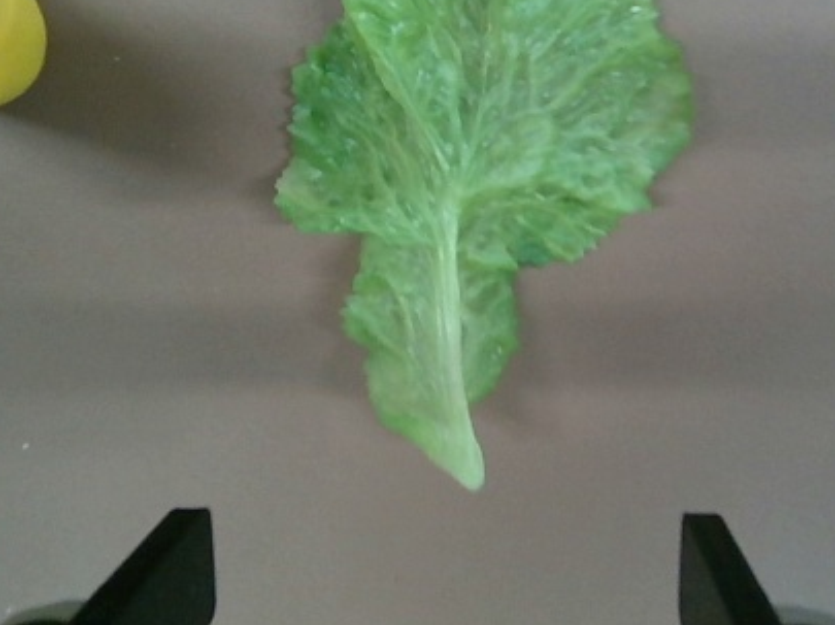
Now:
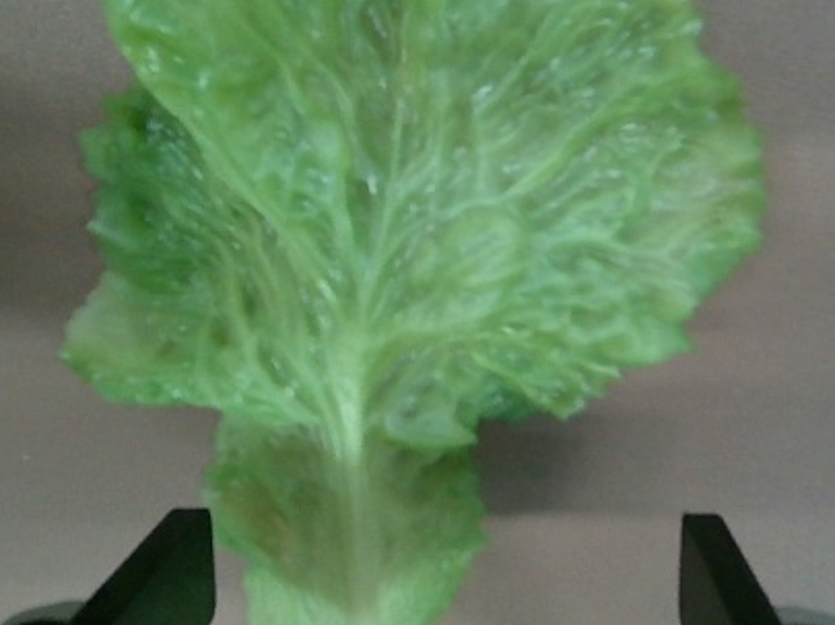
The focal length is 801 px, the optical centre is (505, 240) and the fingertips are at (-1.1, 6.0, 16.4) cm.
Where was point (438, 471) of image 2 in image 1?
[491, 292]
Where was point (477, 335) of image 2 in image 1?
[522, 199]
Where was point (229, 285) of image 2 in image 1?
[374, 164]
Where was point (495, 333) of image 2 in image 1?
[533, 198]
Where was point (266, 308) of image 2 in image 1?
[399, 177]
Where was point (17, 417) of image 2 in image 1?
[217, 259]
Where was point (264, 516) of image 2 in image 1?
[389, 309]
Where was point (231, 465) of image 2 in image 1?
[372, 274]
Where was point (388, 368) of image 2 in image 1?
[468, 218]
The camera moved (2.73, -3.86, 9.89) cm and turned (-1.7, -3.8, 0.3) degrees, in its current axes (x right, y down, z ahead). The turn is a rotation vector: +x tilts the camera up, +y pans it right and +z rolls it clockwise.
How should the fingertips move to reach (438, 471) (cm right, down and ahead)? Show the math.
Same point in image 1: (491, 292)
Lens distortion: small
Without the rotation = (491, 292) rotated by (1.7, 3.8, -0.3) degrees = (544, 268)
Disparity in y = 268 − 471 = -203 px
Pixels from centre = 268 − 240 = 28 px
Depth = (focal length × move down − pixels from centre × move ahead) / disparity = (801 × (-3.86) − 28 × 9.89) / (-203) = (-3091.86 − 276.92) / (-203) = -3368.78 / (-203) = 16.6 cm
Right of the camera = (x − centre x) × depth / focal length = (438 − 505) × 16.6 / 801 = -1.4 cm
Down from the camera = (y − centre y) × depth / focal length = (471 − 240) × 16.6 / 801 = 4.8 cm
Offset = (right, down, depth) − fingertips = (-1.4, 4.8, 16.6) − (-1.1, 6.0, 16.4) = (-0.3, -1.2, 0.2) cm
Between the fingers? maybe
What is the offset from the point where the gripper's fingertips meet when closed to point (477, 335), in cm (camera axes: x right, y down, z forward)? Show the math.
Same point in image 1: (522, 199)
Lens distortion: small
Without the rotation = (522, 199) rotated by (1.7, 3.8, -0.3) degrees = (575, 175)
Disparity in y = 175 − 335 = -160 px
Pixels from centre = 175 − 240 = -65 px
Depth = (focal length × move down − pixels from centre × move ahead) / disparity = (801 × (-3.86) − (-65) × 9.89) / (-160) = (-3091.86 − (-642.85)) / (-160) = -2449.01 / (-160) = 15.3 cm
Right of the camera = (x − centre x) × depth / focal length = (477 − 505) × 15.3 / 801 = -0.5 cm
Down from the camera = (y − centre y) × depth / focal length = (335 − 240) × 15.3 / 801 = 1.8 cm
Offset = (right, down, depth) − fingertips = (-0.5, 1.8, 15.3) − (-1.1, 6.0, 16.4) = (0.6, -4.2, -1.1) cm
Between the fingers? no
